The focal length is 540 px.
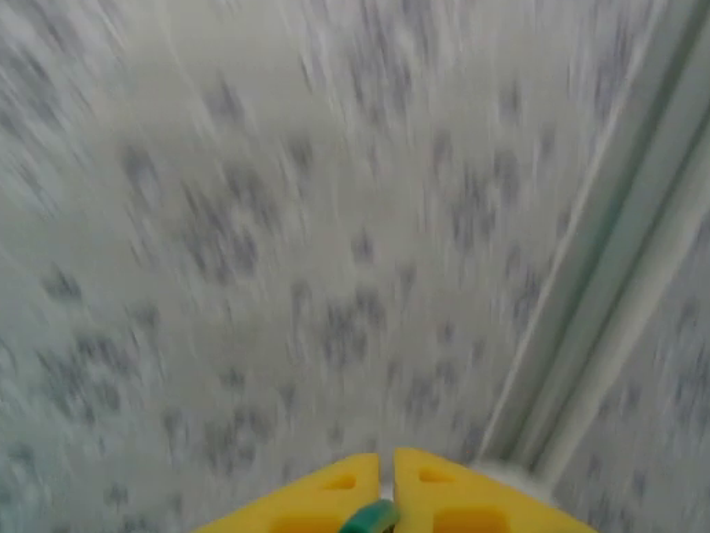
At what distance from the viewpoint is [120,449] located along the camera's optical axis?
24.9 cm

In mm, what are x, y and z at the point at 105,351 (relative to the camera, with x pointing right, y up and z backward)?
(-98, -34, -215)

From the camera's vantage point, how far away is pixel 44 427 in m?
0.23

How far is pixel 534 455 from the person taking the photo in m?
0.36

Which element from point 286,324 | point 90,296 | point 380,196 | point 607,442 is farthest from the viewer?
point 607,442

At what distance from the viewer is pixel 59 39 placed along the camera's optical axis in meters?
0.15

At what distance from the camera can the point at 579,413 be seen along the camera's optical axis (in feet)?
1.09

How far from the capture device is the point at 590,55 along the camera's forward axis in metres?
0.22

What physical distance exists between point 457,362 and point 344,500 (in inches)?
9.81

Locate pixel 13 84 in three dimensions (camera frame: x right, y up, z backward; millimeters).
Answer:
(-95, 50, -153)

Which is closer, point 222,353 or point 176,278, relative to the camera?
point 176,278

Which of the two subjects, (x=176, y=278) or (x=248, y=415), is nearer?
(x=176, y=278)

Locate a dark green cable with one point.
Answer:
(366,529)

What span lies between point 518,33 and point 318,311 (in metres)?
0.14

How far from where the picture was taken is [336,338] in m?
0.26

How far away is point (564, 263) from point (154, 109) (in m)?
0.22

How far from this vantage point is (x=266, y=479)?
1.007 feet
